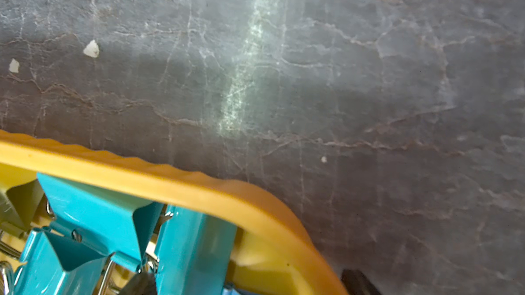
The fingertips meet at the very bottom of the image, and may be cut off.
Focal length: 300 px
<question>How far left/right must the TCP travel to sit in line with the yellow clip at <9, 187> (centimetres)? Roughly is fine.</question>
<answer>11 centimetres to the left</answer>
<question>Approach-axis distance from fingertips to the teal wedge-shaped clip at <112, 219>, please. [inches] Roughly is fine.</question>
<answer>1 inch</answer>
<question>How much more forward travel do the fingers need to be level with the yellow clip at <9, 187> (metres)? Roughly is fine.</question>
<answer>0.04 metres</answer>
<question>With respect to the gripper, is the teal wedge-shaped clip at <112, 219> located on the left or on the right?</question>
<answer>Left</answer>
